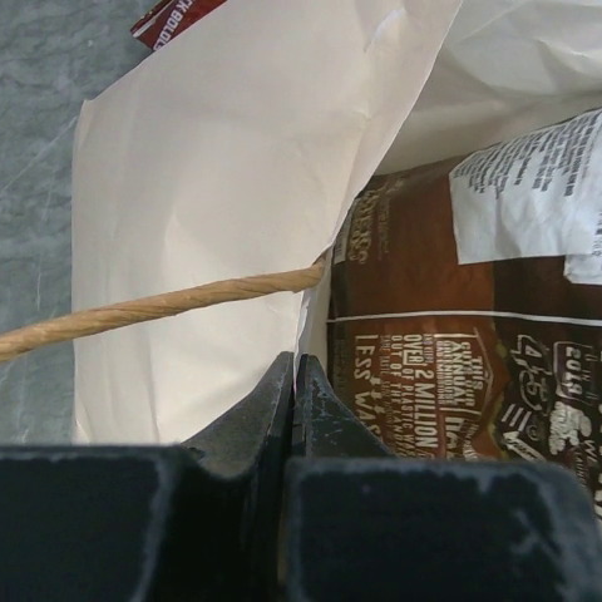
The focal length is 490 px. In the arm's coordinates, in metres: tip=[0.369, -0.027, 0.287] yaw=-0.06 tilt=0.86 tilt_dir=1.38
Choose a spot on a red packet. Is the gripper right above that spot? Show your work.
Red packet: pixel (168, 18)
Going straight down, the gripper lands at: (279, 319)
Offset right in the picture ≈ -0.086 m
Offset up in the picture ≈ 0.230 m
Picture right, in the arm's axes = (cos(yaw), sin(yaw)) = (cos(-0.06), sin(-0.06)) = (0.998, -0.060)
Picture up, in the arm's axes = (-sin(yaw), cos(yaw)) = (0.060, 0.998)
Move = offset right * picture right + offset up * picture up = -0.086 * (0.998, -0.060) + 0.230 * (0.060, 0.998) = (-0.072, 0.235) m
New position = tip + move = (0.369, -0.027) + (-0.072, 0.235) = (0.297, 0.208) m
Length of the move = sqrt((-0.072)^2 + 0.235^2) = 0.246 m
Lined up (within 0.02 m)? 0.246 >= 0.02, so no
